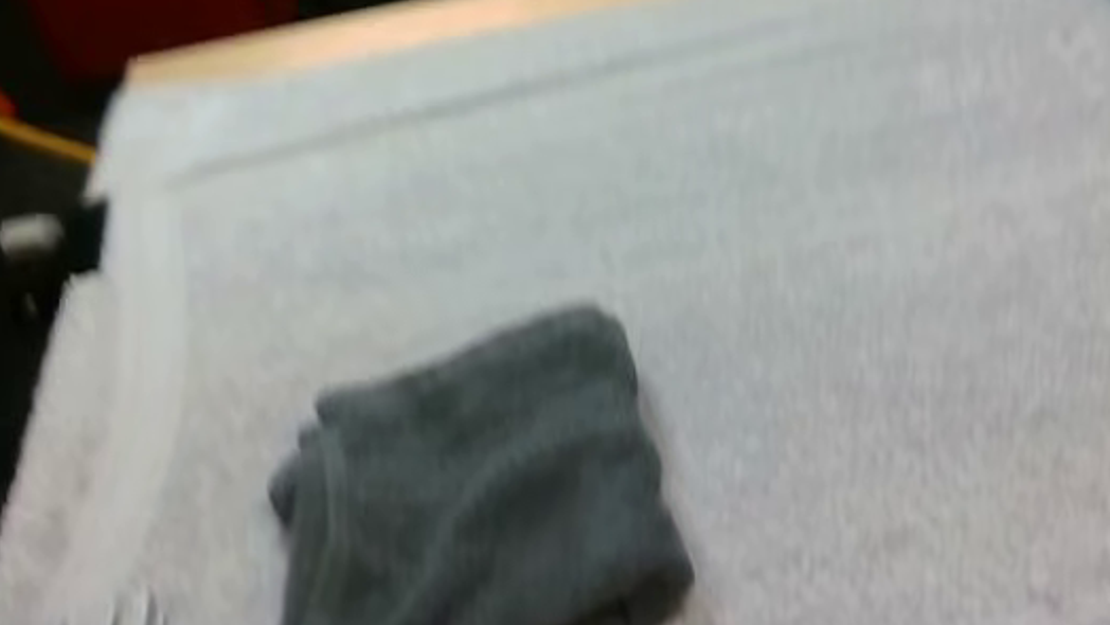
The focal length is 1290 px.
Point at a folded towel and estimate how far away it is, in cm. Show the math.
Location: (479, 509)
Edge pixels: (285, 591), (657, 456)
Apparent size = sqrt((657 - 285)**2 + (591 - 456)**2) = 396 px
True size ~ 13.6 cm
Depth = focal length * true size / apparent size = 1290 * 13.6 / 396 = 44.3 cm
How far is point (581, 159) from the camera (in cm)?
62.5
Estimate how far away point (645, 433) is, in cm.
46.5
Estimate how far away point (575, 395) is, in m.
0.484
